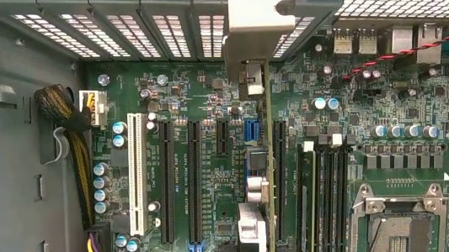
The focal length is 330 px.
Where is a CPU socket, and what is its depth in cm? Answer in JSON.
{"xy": [400, 244], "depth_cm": 25.6}
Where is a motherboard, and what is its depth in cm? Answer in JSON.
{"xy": [193, 101], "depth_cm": 24.2}
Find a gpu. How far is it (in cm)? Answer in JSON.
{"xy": [253, 234], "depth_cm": 13.9}
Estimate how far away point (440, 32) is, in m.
0.22
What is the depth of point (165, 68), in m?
0.24
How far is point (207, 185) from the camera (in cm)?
24.6
